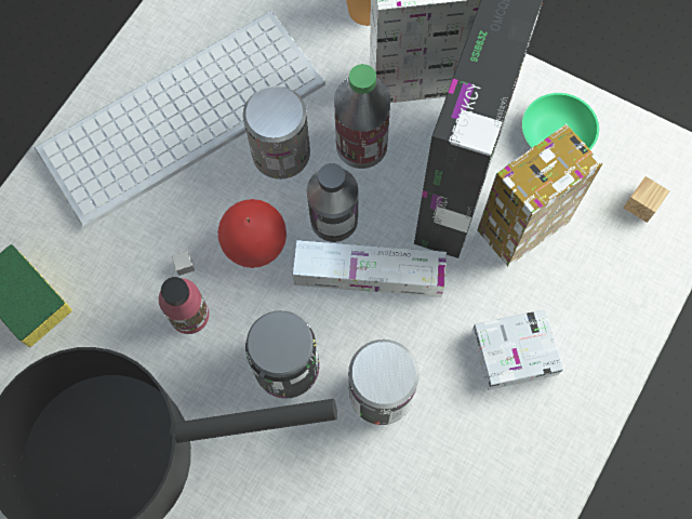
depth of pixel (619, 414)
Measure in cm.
~106.9 centimeters.
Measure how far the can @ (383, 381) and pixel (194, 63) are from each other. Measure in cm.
~50.7 centimeters.
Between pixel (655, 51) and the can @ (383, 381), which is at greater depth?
Pixel (655, 51).
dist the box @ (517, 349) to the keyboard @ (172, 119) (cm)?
~51.4 centimeters.
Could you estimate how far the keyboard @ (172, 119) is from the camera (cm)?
~118.2 centimeters.
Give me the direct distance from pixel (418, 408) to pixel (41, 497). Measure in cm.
~43.7 centimeters.
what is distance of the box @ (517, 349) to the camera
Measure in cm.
~106.5 centimeters.
